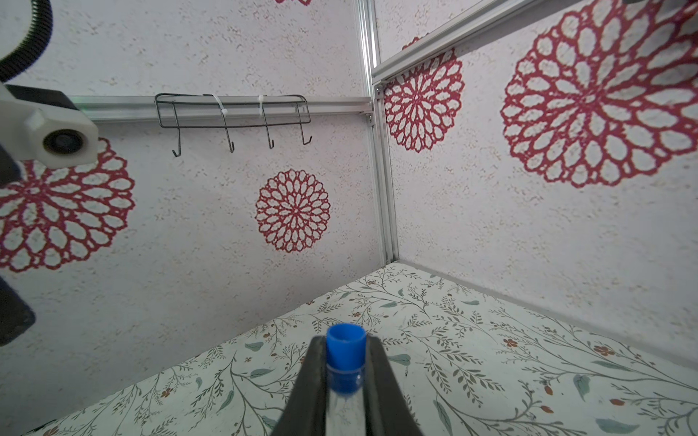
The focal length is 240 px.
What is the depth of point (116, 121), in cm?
35.4
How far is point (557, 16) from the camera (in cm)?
31.4
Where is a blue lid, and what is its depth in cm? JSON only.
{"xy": [345, 335], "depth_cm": 9.1}
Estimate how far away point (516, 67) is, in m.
0.362
